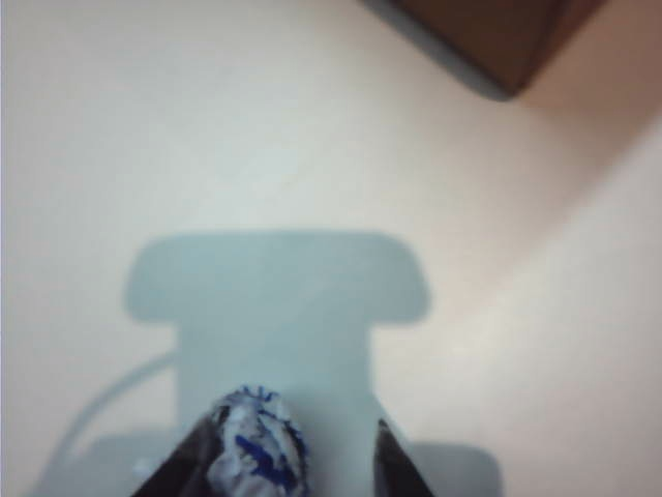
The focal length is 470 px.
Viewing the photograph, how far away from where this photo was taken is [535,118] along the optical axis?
0.420 ft

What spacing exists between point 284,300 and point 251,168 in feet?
0.13

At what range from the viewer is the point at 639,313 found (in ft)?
0.39

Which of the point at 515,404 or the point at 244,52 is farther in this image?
the point at 244,52

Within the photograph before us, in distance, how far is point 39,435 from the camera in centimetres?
13.7

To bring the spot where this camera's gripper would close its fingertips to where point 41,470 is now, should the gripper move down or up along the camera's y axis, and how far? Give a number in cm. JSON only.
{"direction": "down", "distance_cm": 2.6}

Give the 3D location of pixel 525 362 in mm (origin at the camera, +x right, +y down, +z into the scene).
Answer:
(48, 29, 121)

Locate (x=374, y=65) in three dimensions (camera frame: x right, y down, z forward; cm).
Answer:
(1.0, -5.3, 13.6)

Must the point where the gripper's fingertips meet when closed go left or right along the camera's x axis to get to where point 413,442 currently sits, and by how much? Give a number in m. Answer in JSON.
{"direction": "right", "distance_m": 0.028}

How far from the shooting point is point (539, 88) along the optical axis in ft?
0.42

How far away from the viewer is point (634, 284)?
0.394 feet

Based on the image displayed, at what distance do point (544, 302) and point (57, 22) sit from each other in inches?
6.68

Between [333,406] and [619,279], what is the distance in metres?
0.08

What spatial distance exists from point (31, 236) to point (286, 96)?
88 mm

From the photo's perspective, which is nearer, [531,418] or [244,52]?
[531,418]

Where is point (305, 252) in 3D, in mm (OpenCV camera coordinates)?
(-10, 1, 132)

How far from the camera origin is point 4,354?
0.463ft

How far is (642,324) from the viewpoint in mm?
119

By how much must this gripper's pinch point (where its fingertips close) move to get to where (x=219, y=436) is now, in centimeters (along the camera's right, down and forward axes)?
(-1.5, -0.1, -0.1)

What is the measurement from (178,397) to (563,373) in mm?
103

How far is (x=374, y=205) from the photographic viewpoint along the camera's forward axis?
0.430ft

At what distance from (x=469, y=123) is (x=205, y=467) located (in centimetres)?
10.6

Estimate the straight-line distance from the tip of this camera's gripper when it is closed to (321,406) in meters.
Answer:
0.03

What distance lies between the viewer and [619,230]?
0.12 meters
